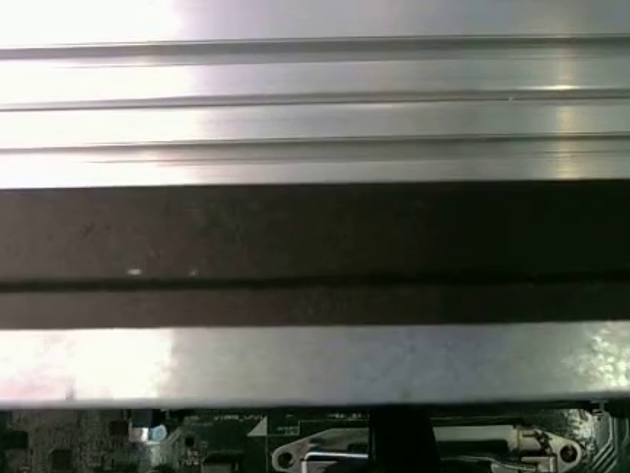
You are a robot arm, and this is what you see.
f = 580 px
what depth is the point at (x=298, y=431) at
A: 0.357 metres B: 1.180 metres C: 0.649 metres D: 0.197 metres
D: 0.197 metres
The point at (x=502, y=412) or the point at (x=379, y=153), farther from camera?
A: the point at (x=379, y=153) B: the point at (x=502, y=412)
A: the point at (x=379, y=153)
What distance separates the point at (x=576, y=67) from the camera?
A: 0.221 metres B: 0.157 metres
A: 0.221 metres
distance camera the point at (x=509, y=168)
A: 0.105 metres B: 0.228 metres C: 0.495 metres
B: 0.228 metres
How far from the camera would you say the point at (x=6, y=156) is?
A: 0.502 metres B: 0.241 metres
B: 0.241 metres
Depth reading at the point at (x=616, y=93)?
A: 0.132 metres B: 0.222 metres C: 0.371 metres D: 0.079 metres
B: 0.222 metres
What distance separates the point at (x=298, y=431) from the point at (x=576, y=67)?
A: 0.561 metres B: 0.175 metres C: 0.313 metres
B: 0.175 metres
